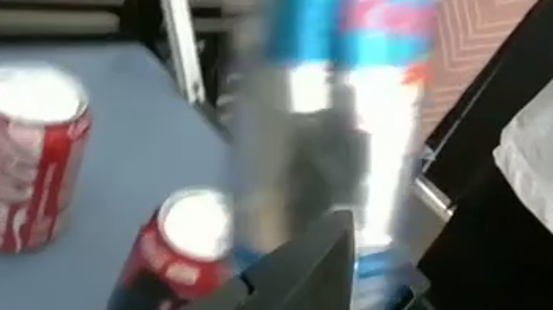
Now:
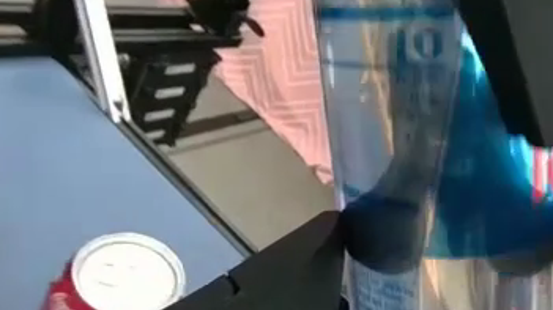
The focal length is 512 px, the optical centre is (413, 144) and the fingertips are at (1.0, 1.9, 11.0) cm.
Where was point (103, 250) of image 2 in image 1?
[186, 200]
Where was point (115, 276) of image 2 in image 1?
[196, 219]
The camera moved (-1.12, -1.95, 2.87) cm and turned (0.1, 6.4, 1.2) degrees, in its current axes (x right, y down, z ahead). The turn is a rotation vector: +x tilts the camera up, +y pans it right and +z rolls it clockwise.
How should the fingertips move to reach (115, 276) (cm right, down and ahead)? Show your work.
Match in image 1: (196, 219)
Lens distortion: small
Without the rotation = (196, 219) rotated by (-0.1, -6.4, -1.2) degrees = (127, 230)
Disparity in y = 230 - 276 = -46 px
Pixels from centre = 230 - 144 = 86 px
Depth = (focal length * move down - pixels from centre * move ahead) / disparity = (512 * (-1.95) - 86 * 2.87) / (-46) = (-998.4 - 246.82) / (-46) = -1245.22 / (-46) = 27.1 cm
Right of the camera ~ -16.0 cm
Down from the camera ~ 7.0 cm
From the fingertips = (right, down, depth) - fingertips = (-16.0, 7.0, 27.1) - (1.0, 1.9, 11.0) = (-17.0, 5.1, 16.1) cm
Between the fingers? no
